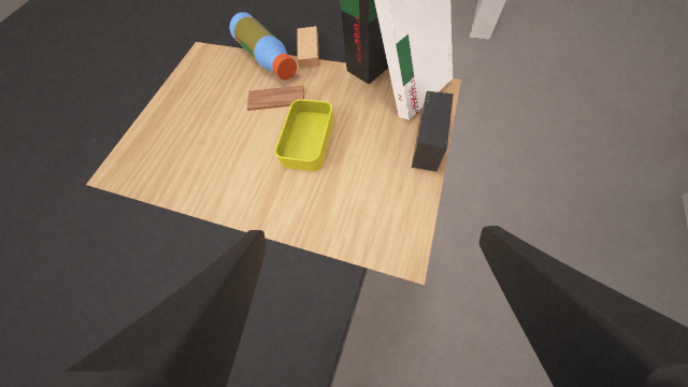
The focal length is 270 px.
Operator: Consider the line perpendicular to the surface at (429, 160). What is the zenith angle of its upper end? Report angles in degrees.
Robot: 90
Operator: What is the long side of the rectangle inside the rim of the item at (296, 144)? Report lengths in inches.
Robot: 3.3
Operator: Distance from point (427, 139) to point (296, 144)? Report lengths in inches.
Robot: 6.1
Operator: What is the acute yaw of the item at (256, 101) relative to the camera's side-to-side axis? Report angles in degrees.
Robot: 3
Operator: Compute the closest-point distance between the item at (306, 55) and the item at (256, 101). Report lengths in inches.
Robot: 1.5
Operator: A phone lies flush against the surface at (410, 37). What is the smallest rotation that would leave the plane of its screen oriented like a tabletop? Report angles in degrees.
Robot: 71
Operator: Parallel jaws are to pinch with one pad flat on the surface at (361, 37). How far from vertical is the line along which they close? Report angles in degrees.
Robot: 90
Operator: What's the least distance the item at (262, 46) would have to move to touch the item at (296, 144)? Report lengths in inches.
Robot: 2.2
